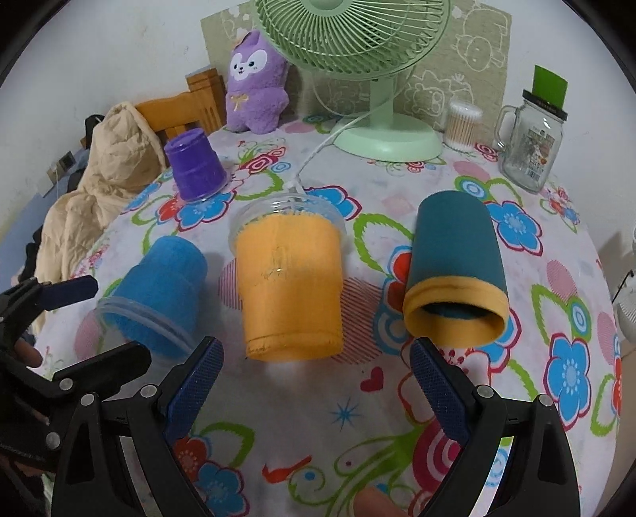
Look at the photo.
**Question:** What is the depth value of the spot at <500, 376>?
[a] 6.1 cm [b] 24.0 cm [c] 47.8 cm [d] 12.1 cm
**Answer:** d

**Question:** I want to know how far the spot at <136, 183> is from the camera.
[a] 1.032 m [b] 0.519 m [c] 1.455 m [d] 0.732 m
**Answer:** b

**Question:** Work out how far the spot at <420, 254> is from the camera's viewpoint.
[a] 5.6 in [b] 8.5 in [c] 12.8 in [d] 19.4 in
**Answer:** a

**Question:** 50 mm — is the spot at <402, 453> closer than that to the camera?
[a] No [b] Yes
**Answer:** a

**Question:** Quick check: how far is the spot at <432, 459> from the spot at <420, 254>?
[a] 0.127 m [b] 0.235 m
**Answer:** a

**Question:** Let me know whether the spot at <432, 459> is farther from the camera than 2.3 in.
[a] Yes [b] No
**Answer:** a

